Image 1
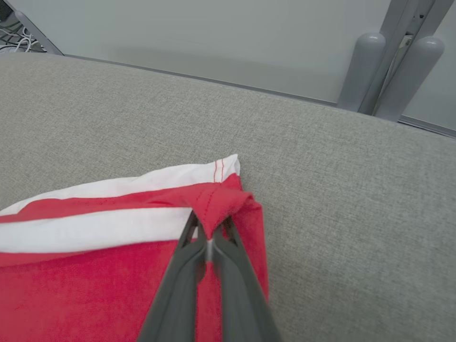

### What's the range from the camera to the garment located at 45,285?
Approximately 14.6 cm.

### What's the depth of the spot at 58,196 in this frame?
Looks like 18.4 cm.

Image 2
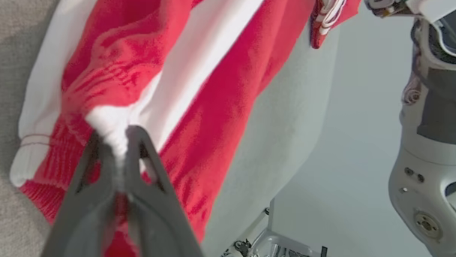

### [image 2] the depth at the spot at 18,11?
Approximately 13.7 cm.

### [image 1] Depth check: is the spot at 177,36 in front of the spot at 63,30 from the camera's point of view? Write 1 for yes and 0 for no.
1

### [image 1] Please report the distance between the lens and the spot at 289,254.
That's 15.9 cm.

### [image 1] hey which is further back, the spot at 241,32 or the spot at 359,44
The spot at 241,32 is the more distant one.

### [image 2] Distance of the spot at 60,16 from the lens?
Estimated at 15.1 cm.

